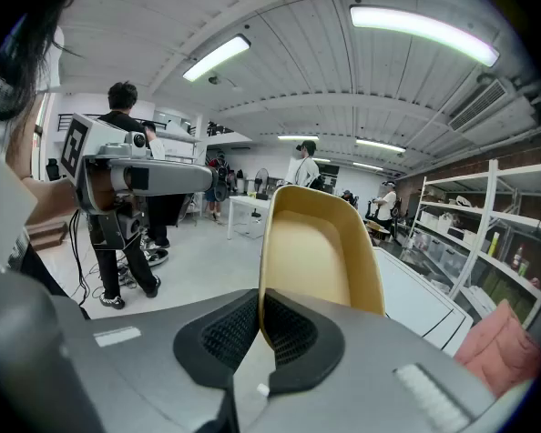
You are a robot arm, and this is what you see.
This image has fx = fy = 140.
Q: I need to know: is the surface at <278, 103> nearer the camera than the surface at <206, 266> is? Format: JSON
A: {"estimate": false}
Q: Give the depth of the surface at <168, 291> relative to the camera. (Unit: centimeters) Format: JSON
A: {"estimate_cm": 106}
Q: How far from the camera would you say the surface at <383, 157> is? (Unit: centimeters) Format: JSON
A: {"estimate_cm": 431}
